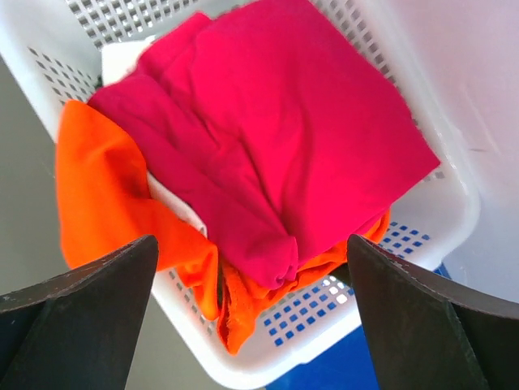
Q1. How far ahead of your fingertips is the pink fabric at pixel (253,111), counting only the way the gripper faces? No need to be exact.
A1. 13cm

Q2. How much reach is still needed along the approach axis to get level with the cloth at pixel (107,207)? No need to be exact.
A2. 3cm

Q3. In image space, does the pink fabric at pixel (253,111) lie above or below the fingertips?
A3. Above

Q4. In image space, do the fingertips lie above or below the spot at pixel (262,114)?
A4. Below

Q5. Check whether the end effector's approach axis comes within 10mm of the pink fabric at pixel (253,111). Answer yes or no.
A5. No

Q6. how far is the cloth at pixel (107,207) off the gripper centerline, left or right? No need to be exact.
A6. 8cm to the left

